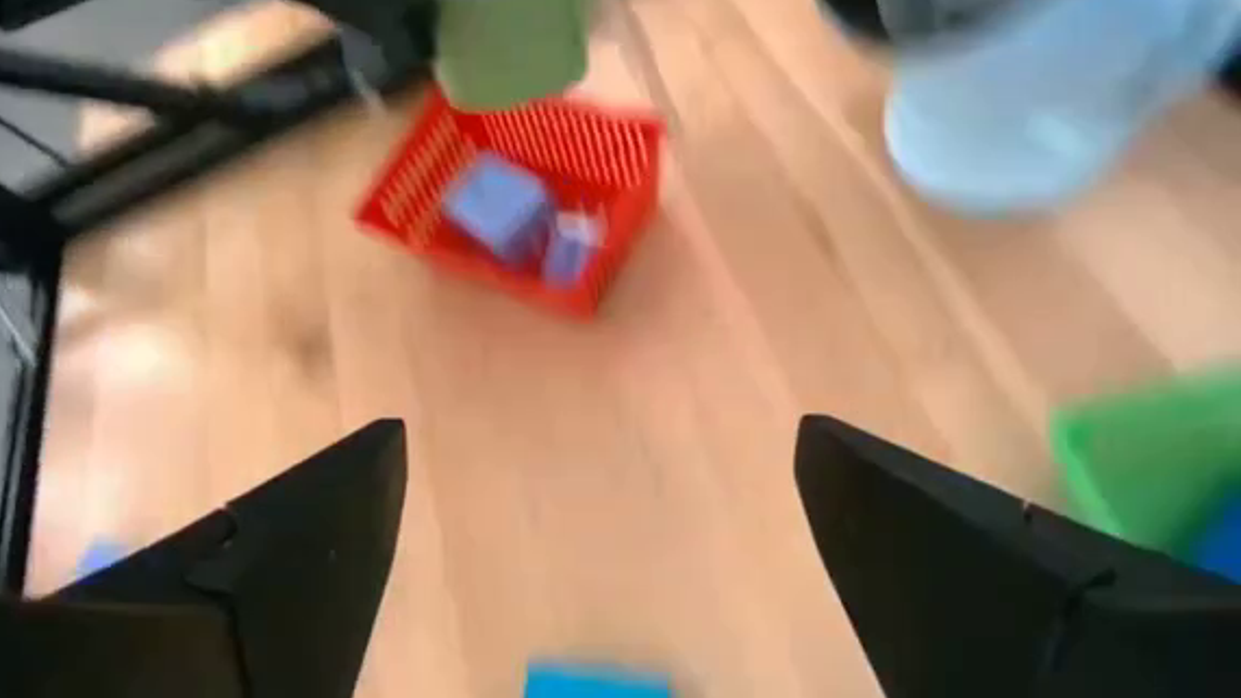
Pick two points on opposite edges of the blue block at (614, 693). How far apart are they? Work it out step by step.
Physical span ≈ 6.0 cm
Edge pixels: (527, 693), (670, 693)
Span in the image = 670 - 527 = 143 px
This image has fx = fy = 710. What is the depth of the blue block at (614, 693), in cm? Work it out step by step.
Distance from the camera = focal length · physical span / span in the image = 710 · 6.0 / 143 = 29.8 cm
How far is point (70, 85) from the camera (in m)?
0.467
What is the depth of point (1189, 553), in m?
0.260
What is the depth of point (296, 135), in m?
0.543
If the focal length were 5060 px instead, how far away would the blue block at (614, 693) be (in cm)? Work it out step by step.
Distance from the camera = focal length · physical span / span in the image = 5060 · 6.0 / 143 = 212.3 cm
